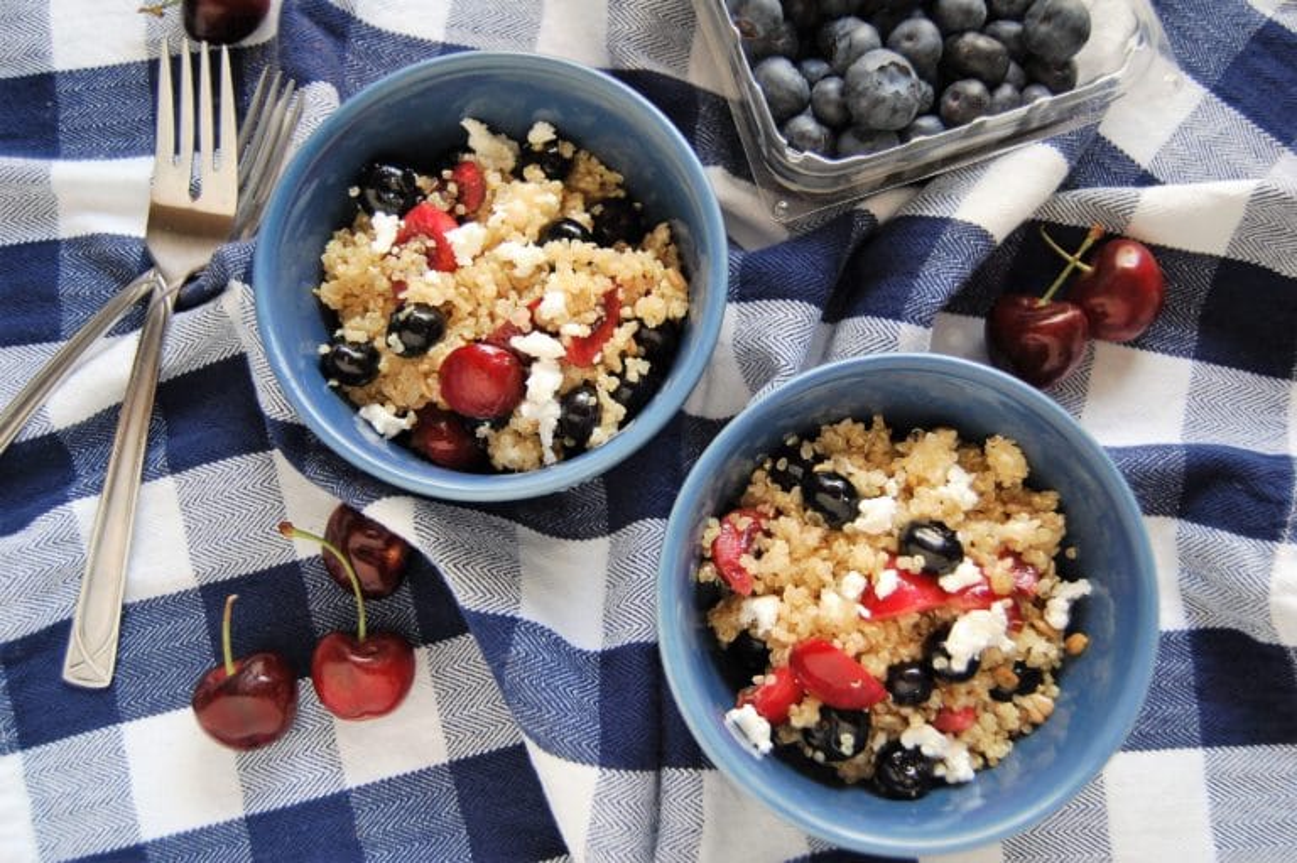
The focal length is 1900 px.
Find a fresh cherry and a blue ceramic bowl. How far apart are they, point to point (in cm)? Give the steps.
Fresh cherry: at (357, 657), depth ≈ 51.2 cm
Blue ceramic bowl: at (429, 134), depth ≈ 51.2 cm
Gap in the image plane ≈ 14.2 cm
Depth gap = 51.2 − 51.2 = 0.0 cm
Straight-line distance = √(gap in the image plane² + depth gap²) = √(14.2² + 0.0²) = 14.2 cm
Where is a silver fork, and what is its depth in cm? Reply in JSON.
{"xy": [174, 264], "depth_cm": 53.8}
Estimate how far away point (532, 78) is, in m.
0.502
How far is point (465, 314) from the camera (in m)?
0.486
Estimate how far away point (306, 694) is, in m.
0.532
